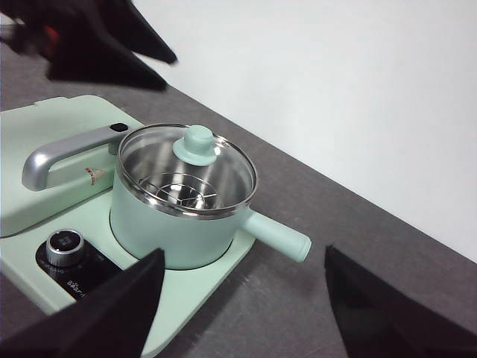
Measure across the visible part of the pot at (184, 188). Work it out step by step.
True size ≈ 14.8 cm
Edge pixels: (210, 131), (210, 262)
Size in the image = 262 - 131 = 131 px
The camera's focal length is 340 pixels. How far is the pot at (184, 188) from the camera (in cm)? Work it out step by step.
Depth = focal length × true size / size in the image = 340 × 14.8 / 131 = 38.4 cm
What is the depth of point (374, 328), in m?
0.085
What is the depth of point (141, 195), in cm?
31.9
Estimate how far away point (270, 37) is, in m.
0.716
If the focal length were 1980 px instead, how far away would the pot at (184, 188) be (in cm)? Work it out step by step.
Depth = focal length × true size / size in the image = 1980 × 14.8 / 131 = 223.7 cm
